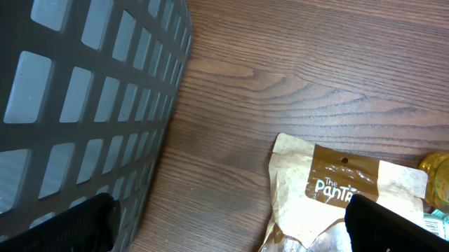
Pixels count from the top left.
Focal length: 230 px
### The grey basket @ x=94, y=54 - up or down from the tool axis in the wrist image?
up

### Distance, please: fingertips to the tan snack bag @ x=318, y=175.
~7.0 in

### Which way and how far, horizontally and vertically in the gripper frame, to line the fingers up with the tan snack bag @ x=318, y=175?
3.9 in to the right and 3.1 in down

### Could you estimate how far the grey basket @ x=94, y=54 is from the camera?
~4.4 in

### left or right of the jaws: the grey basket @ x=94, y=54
left

